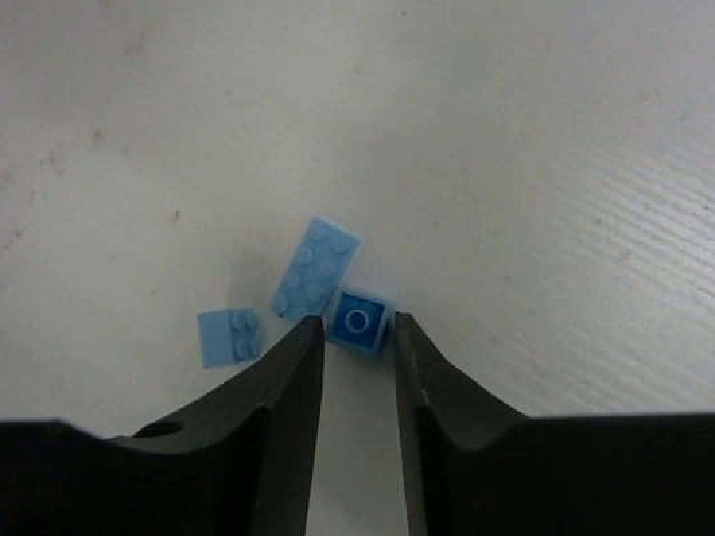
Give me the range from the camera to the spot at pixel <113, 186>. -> around 18.3cm
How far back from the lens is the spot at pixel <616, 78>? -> around 14.0cm
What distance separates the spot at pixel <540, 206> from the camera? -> around 14.3cm
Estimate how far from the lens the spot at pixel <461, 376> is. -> around 9.8cm
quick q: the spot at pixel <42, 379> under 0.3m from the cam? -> yes
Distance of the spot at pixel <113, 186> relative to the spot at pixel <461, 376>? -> around 14.2cm
